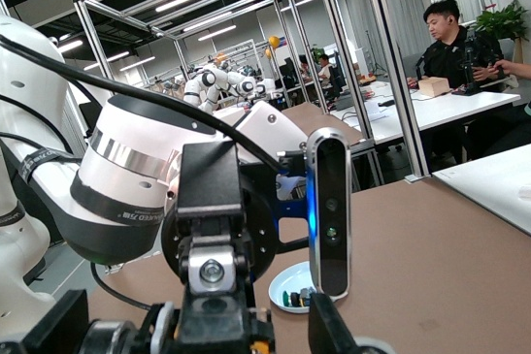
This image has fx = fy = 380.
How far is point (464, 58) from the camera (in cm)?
228.8
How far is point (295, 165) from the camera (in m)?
0.256
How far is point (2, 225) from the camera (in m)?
0.675
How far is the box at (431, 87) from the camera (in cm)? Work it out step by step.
True size: about 19.6 cm
Endpoints: (418, 87), (448, 87)
Apparent size = 448 - 418 = 30 px
Depth = focal length * true size / apparent size = 380 * 19.6 / 30 = 248.3 cm
